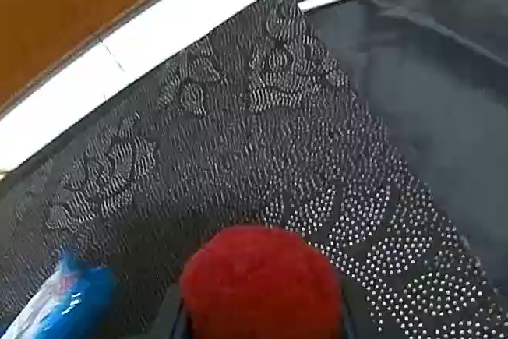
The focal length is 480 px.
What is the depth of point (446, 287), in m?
0.160
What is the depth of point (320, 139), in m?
0.242
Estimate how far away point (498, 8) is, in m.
0.245
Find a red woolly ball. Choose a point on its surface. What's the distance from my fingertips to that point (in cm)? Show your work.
Where the fingertips would meet: pixel (265, 308), depth ≈ 12.9 cm
Red woolly ball: pixel (260, 295), depth ≈ 9.9 cm
Ahead = object depth - fingertip depth = 9.9 - 12.9 = -3.0 cm
Right of the fingertips ≈ -0.1 cm
Down from the fingertips ≈ -1.1 cm
Distance = √(ahead² + right² + down²) = √((-3.0)² + (-0.1)² + (-1.1)²) = 3.2 cm
